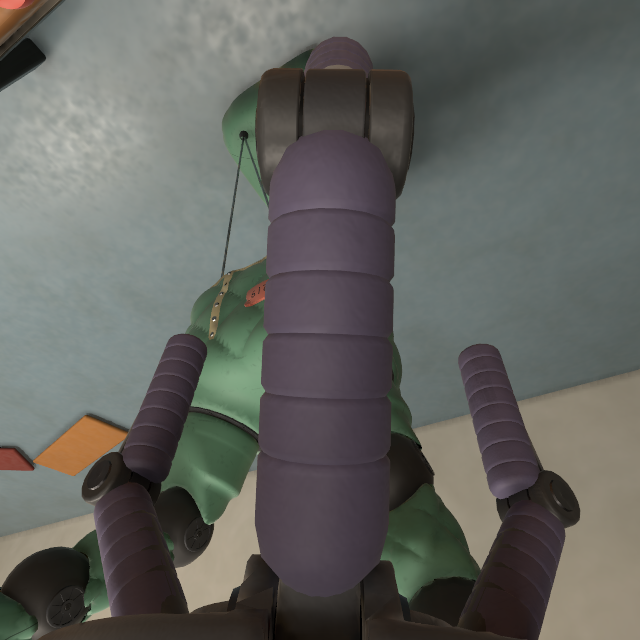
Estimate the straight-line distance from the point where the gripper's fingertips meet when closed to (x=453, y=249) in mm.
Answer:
1851

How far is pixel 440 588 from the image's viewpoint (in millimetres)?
413

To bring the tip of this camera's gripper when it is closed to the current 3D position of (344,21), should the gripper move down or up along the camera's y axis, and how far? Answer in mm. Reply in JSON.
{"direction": "up", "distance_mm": 872}

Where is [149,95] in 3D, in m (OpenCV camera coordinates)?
(-0.566, -0.745, 1.462)

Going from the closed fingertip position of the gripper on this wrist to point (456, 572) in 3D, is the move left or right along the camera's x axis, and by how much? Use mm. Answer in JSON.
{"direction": "right", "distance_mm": 128}

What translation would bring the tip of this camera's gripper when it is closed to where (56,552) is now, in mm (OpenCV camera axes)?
(-332, 300, 416)

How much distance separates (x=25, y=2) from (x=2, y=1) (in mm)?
24

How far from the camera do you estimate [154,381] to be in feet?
0.45

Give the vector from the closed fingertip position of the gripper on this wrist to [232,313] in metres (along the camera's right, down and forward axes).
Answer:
(-0.151, 0.000, 0.609)

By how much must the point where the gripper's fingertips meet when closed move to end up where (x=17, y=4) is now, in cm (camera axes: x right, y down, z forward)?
(-34.5, -34.6, 36.5)

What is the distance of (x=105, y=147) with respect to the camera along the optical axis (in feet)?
5.22

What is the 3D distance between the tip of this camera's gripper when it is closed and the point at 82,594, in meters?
0.60

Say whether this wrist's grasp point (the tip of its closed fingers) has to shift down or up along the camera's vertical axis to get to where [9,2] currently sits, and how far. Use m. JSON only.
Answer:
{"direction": "up", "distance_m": 0.346}

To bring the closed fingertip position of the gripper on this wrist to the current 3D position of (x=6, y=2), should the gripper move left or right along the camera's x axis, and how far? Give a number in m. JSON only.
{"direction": "left", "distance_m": 0.357}

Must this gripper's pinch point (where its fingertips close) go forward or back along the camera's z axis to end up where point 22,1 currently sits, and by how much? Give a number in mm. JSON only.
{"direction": "forward", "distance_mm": 363}

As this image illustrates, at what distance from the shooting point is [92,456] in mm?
3172

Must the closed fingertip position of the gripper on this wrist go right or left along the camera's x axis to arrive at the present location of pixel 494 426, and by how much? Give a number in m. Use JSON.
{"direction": "right", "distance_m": 0.045}

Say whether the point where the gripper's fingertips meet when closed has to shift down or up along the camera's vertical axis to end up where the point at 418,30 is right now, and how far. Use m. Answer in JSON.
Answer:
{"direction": "up", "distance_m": 0.853}
